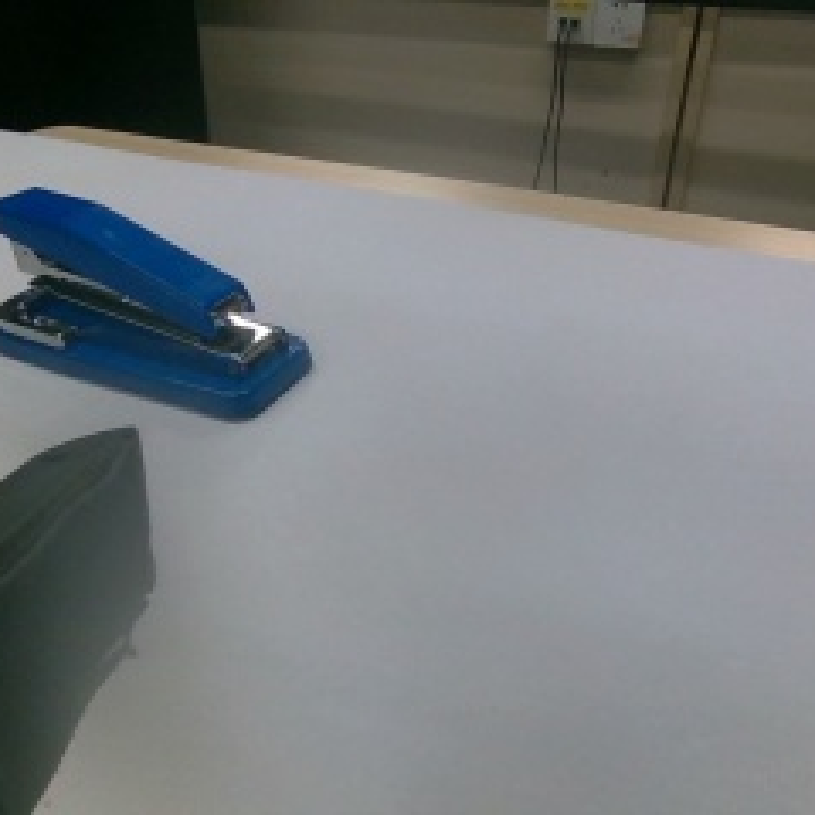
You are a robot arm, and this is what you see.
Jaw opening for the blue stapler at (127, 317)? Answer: I'd put it at 5.8 centimeters.
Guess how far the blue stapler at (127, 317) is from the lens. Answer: The depth is 28.2 centimeters.
